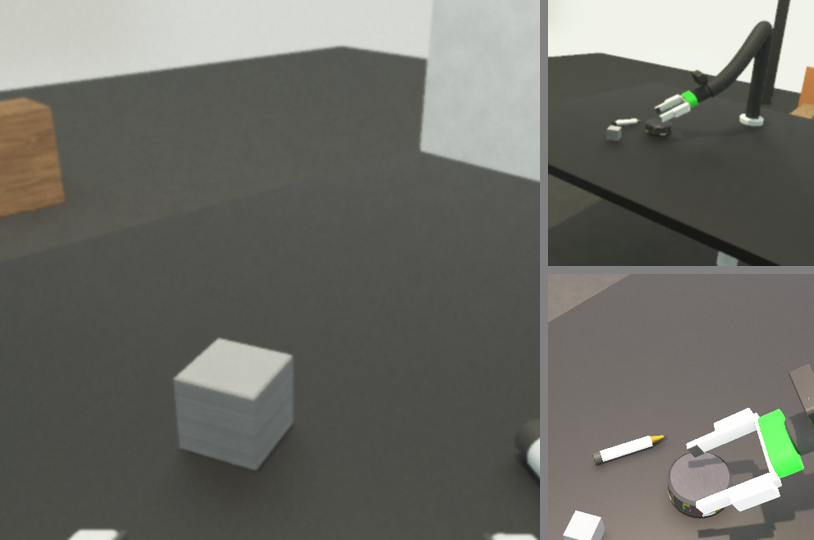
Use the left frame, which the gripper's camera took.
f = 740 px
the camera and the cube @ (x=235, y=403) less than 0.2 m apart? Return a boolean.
false
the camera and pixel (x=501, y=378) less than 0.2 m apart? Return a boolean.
false
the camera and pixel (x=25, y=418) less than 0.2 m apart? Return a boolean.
false
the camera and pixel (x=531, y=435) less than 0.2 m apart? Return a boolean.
false
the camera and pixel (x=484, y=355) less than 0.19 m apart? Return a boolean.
false
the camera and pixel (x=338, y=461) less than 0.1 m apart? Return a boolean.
false
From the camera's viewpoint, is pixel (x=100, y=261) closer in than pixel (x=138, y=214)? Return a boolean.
true
